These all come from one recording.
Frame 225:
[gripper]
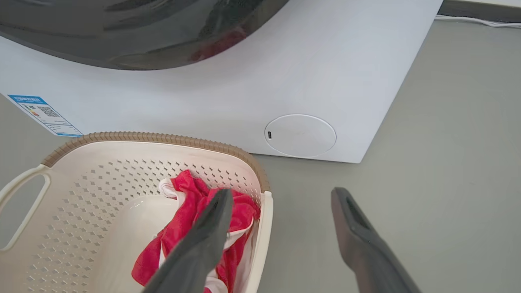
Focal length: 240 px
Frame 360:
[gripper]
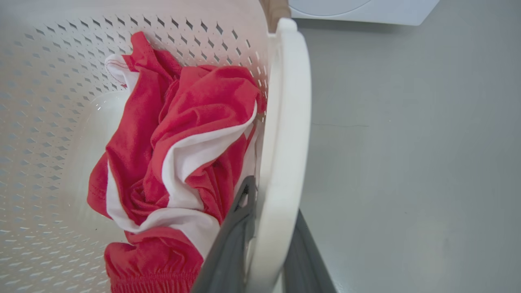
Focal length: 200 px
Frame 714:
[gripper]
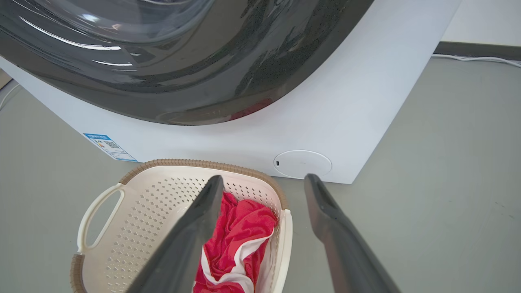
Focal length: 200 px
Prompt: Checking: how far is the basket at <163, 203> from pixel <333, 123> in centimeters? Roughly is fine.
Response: 36 cm

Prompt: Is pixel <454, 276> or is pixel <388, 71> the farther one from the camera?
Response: Pixel <454, 276>

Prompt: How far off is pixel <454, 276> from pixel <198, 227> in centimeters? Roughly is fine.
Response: 45 cm

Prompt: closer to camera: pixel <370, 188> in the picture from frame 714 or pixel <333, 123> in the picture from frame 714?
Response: Pixel <333, 123> in the picture from frame 714

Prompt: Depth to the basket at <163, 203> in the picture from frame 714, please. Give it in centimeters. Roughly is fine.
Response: 41 cm

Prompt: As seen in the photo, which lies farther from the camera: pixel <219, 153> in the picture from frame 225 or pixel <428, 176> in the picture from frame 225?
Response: Pixel <428, 176> in the picture from frame 225

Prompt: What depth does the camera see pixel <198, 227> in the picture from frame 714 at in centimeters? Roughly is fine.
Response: 7 cm

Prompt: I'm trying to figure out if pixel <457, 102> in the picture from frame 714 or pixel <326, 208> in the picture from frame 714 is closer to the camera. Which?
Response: Pixel <326, 208> in the picture from frame 714

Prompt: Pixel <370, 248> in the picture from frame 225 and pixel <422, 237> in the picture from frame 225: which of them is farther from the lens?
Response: Pixel <422, 237> in the picture from frame 225

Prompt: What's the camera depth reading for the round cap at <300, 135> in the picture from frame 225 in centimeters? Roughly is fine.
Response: 35 cm

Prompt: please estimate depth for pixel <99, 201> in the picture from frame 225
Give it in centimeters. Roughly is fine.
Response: 38 cm

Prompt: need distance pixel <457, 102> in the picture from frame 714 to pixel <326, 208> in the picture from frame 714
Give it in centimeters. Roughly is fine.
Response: 63 cm

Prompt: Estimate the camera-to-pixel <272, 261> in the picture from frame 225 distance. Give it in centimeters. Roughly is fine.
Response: 35 cm

